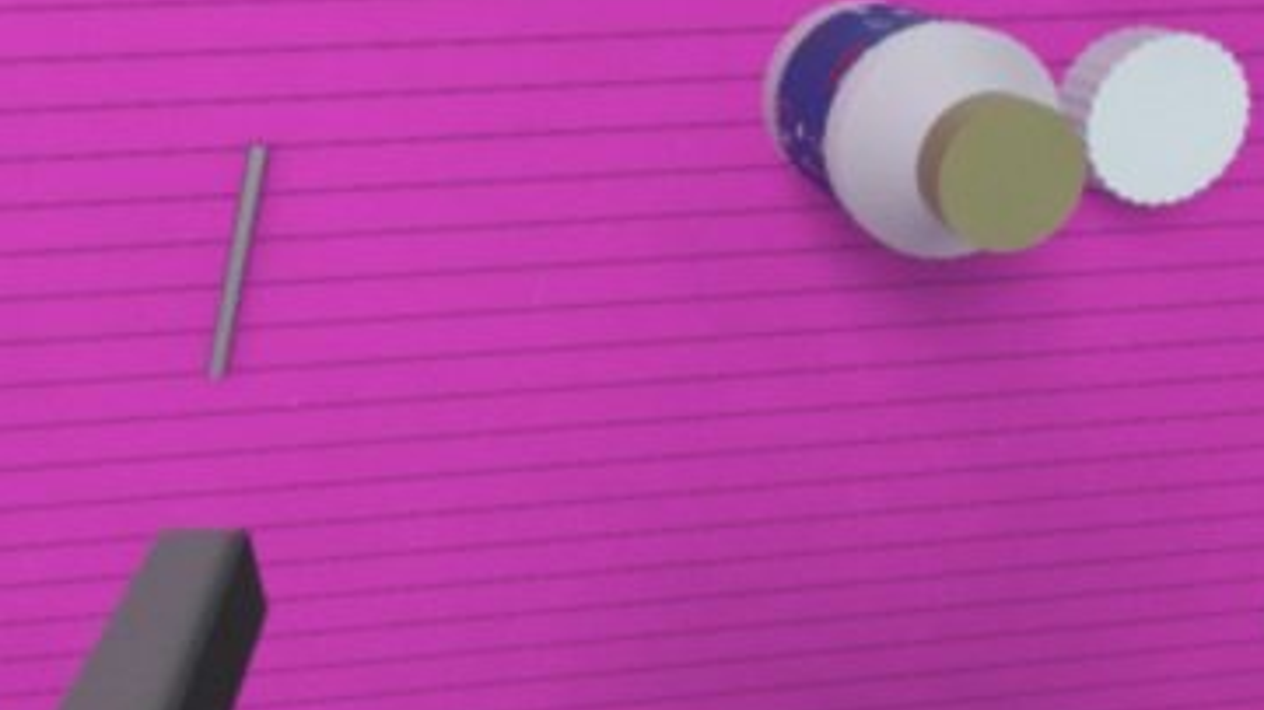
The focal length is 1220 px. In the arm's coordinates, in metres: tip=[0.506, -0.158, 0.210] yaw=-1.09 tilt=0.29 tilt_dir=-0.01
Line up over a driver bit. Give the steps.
Driver bit: pixel (239, 257)
Spot straight below the gripper: (565, 108)
Offset right in the picture ~ -0.088 m
Offset up in the picture ~ -0.037 m
Picture right, in the arm's axes = (cos(yaw), sin(yaw)) = (cos(-1.09), sin(-1.09)) = (0.462, -0.887)
Picture up, in the arm's axes = (-sin(yaw), cos(yaw)) = (0.887, 0.462)
Move = offset right * picture right + offset up * picture up = -0.088 * (0.462, -0.887) + (-0.037) * (0.887, 0.462) = (-0.073, 0.061) m
Target = tip + move = (0.506, -0.158) + (-0.073, 0.061) = (0.433, -0.097) m
Distance to move = sqrt((-0.073)**2 + 0.061**2) = 0.095 m
Already lined up (within 0.02 m)? 0.095 >= 0.02, so no
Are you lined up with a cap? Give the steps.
Cap: pixel (1153, 113)
Spot straight below the gripper: (565, 108)
Offset right in the picture ~ 0.157 m
Offset up in the picture ~ -0.001 m
Picture right, in the arm's axes = (cos(yaw), sin(yaw)) = (cos(-1.09), sin(-1.09)) = (0.462, -0.887)
Picture up, in the arm's axes = (-sin(yaw), cos(yaw)) = (0.887, 0.462)
Move = offset right * picture right + offset up * picture up = 0.157 * (0.462, -0.887) + (-0.001) * (0.887, 0.462) = (0.072, -0.140) m
Target = tip + move = (0.506, -0.158) + (0.072, -0.140) = (0.578, -0.298) m
Distance to move = sqrt(0.072**2 + (-0.140)**2) = 0.157 m
Lined up (within 0.02 m)? 0.157 >= 0.02, so no
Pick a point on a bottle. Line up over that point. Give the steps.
Bottle: pixel (926, 127)
Spot straight below the gripper: (565, 108)
Offset right in the picture ~ 0.067 m
Offset up in the picture ~ 0.010 m
Picture right, in the arm's axes = (cos(yaw), sin(yaw)) = (cos(-1.09), sin(-1.09)) = (0.462, -0.887)
Picture up, in the arm's axes = (-sin(yaw), cos(yaw)) = (0.887, 0.462)
Move = offset right * picture right + offset up * picture up = 0.067 * (0.462, -0.887) + 0.010 * (0.887, 0.462) = (0.040, -0.055) m
Target = tip + move = (0.506, -0.158) + (0.040, -0.055) = (0.546, -0.213) m
Distance to move = sqrt(0.040**2 + (-0.055)**2) = 0.068 m
Already lined up (within 0.02 m)? 0.068 >= 0.02, so no
